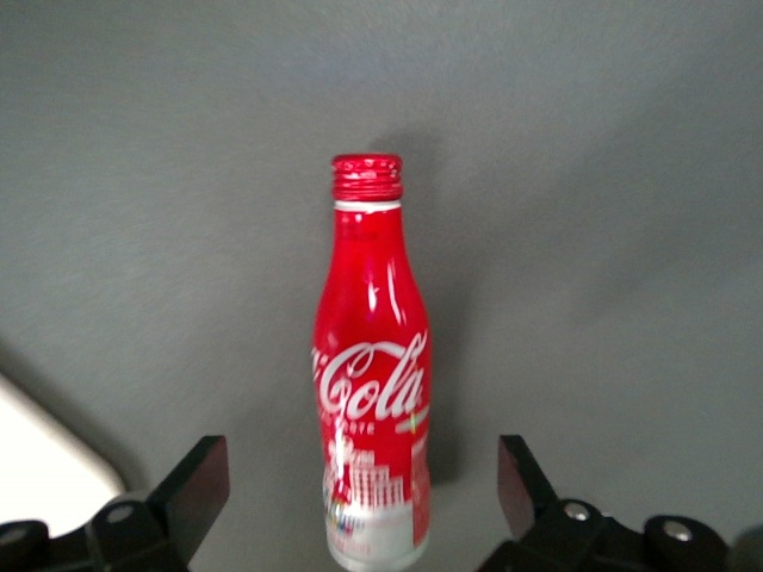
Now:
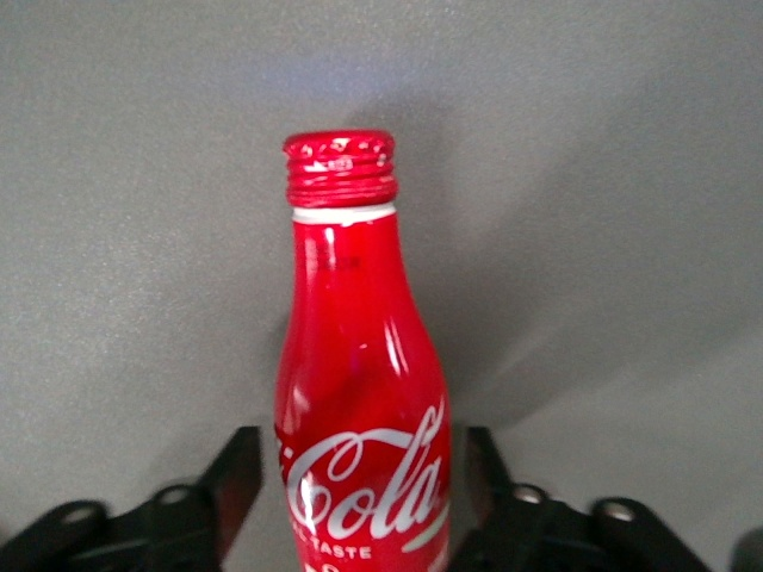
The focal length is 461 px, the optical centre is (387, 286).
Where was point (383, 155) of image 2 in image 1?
[394, 170]
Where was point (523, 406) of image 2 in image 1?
[486, 353]
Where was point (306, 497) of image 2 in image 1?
[334, 388]
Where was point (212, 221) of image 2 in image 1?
[274, 208]
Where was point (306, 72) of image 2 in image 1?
[345, 111]
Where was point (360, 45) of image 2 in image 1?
[381, 95]
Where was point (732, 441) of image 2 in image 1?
[639, 388]
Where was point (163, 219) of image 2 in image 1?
[240, 206]
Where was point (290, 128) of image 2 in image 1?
[332, 147]
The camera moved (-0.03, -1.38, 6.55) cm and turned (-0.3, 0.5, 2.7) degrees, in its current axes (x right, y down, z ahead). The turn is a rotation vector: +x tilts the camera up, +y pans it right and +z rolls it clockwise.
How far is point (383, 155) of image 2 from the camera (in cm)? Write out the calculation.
Same point in image 1: (394, 170)
Lens distortion: small
Without the rotation = (394, 170) rotated by (0.3, -0.5, -2.7) degrees = (384, 167)
Disparity in y = 167 − 155 = 12 px
Pixels from centre = 167 − 286 = -119 px
Depth = (focal length × move down − pixels from centre × move ahead) / disparity = (461 × (-1.38) − (-119) × 6.55) / 12 = (-636.18 − (-779.45)) / 12 = 143.27 / 12 = 11.9 cm
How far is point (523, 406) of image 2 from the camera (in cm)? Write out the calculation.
Same point in image 1: (486, 353)
Lens distortion: small
Without the rotation = (486, 353) rotated by (0.3, -0.5, -2.7) degrees = (485, 346)
Disparity in y = 346 − 406 = -60 px
Pixels from centre = 346 − 286 = 60 px
Depth = (focal length × move down − pixels from centre × move ahead) / disparity = (461 × (-1.38) − 60 × 6.55) / (-60) = (-636.18 − 393) / (-60) = -1029.18 / (-60) = 17.2 cm
